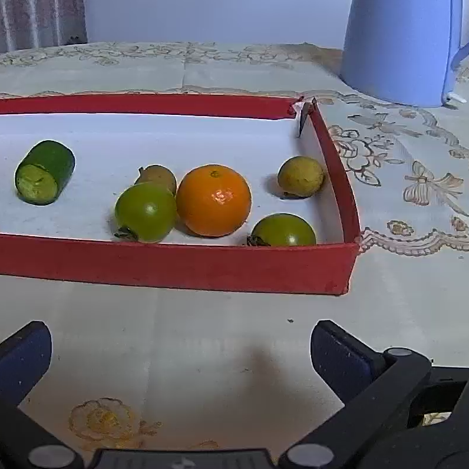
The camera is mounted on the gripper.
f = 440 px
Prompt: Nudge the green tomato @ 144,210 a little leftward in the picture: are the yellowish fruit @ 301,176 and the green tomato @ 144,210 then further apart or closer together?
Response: further apart

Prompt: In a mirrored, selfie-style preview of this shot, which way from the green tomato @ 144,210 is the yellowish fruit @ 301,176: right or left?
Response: left

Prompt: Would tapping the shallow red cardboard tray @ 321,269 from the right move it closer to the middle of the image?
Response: yes

